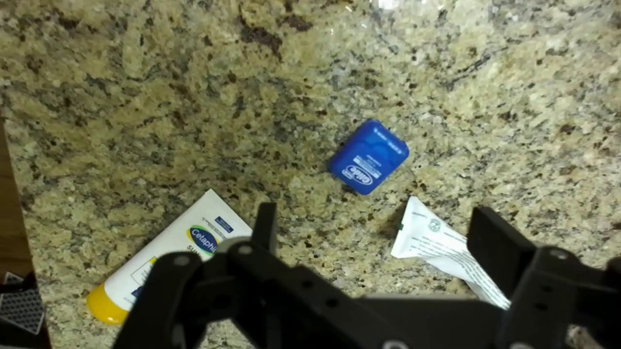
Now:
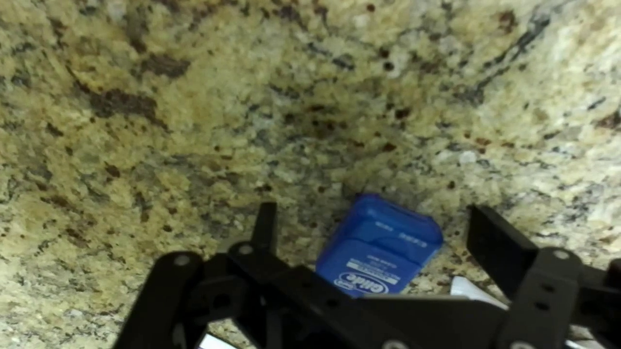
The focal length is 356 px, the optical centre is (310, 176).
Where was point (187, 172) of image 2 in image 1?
[280, 90]
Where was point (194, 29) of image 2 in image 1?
[323, 8]
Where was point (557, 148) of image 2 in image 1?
[479, 125]
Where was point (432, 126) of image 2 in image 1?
[425, 97]
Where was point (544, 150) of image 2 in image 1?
[473, 125]
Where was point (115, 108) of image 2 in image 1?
[255, 38]
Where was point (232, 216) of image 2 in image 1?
[294, 127]
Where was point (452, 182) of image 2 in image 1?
[425, 133]
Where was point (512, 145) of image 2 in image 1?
[460, 118]
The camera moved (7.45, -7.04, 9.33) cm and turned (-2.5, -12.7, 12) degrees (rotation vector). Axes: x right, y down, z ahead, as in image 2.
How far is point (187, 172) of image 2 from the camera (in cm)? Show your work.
In image 1: (280, 90)
Lens distortion: small
With the camera's turn undone = (280, 90) rotated by (2.5, 12.7, -12) degrees = (340, 73)
Disparity in x = 340 − 187 = 153 px
Pixels from centre = 340 − 310 = 30 px
Depth = (focal length × move right − pixels from centre × move ahead) / disparity = (356 × 7.45 − 30 × 9.33) / 153 = (2652.2 − 279.9) / 153 = 2372.3 / 153 = 15.5 cm
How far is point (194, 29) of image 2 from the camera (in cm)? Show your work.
In image 1: (323, 8)
Lens distortion: small
With the camera's turn undone = (323, 8) rotated by (2.5, 12.7, -12) degrees = (365, -23)
Disparity in x = 365 − 194 = 171 px
Pixels from centre = 365 − 310 = 55 px
Depth = (focal length × move right − pixels from centre × move ahead) / disparity = (356 × 7.45 − 55 × 9.33) / 171 = (2652.2 − 513.15) / 171 = 2139.05 / 171 = 12.5 cm
